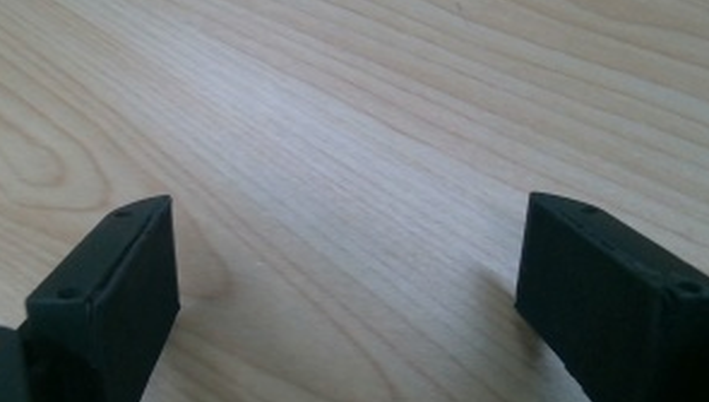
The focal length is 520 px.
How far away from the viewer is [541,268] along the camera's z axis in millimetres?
89

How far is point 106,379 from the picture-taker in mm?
62

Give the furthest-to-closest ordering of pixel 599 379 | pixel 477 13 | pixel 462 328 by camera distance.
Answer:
pixel 477 13
pixel 462 328
pixel 599 379

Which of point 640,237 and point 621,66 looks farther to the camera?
point 621,66

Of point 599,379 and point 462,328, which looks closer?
point 599,379

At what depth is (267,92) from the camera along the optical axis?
0.134 m

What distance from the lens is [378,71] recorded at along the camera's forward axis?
0.457 feet

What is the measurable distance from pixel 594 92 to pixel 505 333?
70 mm

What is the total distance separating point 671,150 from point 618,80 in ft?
0.075

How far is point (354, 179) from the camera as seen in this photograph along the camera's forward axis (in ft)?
0.404

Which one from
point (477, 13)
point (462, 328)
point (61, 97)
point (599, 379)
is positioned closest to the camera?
point (599, 379)

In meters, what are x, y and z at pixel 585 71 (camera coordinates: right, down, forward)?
(0.060, -0.034, 0.143)

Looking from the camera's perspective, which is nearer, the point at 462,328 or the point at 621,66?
the point at 462,328

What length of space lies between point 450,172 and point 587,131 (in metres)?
0.037

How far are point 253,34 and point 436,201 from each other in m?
0.069

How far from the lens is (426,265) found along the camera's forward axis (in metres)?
0.114

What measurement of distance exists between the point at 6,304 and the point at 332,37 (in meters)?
0.104

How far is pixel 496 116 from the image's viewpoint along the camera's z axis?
13.4 centimetres

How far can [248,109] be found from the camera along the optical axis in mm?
131

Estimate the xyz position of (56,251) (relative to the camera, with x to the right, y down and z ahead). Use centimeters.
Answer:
(-6.6, 1.1, 10.9)

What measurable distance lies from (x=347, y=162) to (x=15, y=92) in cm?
9.0

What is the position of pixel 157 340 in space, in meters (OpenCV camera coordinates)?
(-0.032, 0.023, 0.083)

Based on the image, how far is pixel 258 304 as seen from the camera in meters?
0.107
